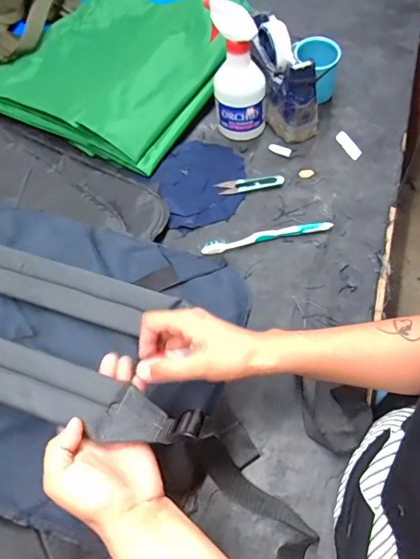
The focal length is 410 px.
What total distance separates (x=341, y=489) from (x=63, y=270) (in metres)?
0.378

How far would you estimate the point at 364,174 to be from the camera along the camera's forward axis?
603mm

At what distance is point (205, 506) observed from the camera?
40.3 centimetres

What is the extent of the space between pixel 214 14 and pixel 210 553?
60.5cm

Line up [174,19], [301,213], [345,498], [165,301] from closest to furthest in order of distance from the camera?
1. [345,498]
2. [165,301]
3. [301,213]
4. [174,19]

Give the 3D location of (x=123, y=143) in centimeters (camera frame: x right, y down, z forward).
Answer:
(-12.1, -20.1, 62.3)

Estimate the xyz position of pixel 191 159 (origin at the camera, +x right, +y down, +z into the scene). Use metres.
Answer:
(-0.024, -0.189, 0.649)

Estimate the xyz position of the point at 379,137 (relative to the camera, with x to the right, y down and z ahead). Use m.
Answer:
(0.284, -0.236, 0.644)

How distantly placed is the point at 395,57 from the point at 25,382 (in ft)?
2.750

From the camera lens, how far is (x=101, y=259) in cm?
52.5

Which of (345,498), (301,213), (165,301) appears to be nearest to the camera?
(345,498)

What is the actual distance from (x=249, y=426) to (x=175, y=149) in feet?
1.447

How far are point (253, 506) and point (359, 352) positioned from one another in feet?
0.576

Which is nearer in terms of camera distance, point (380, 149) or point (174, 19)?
point (380, 149)

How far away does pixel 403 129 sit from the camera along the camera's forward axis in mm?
639

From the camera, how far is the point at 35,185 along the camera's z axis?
61.8cm

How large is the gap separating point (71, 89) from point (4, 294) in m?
0.391

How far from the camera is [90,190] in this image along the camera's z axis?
0.600 meters

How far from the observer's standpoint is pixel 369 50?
31.30 inches

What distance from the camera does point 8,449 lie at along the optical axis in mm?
428

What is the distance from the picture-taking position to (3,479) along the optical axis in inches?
16.39

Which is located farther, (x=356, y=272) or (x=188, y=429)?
(x=356, y=272)

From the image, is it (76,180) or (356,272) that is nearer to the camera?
(356,272)
